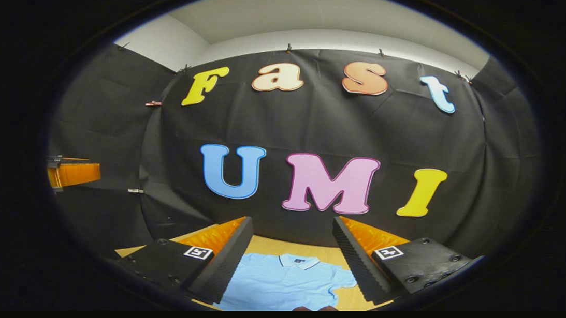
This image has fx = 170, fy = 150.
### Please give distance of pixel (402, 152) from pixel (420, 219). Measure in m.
About 0.387m, straight-line.

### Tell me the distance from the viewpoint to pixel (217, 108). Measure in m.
Approximately 0.713m.

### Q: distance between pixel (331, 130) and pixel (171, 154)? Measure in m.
Just about 0.738m.

